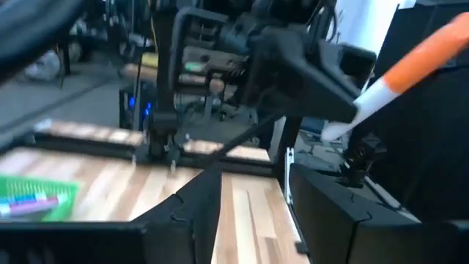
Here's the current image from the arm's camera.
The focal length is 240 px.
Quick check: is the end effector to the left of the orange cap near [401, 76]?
yes
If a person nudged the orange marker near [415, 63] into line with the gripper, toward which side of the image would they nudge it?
left
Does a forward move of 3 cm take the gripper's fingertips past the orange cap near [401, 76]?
yes
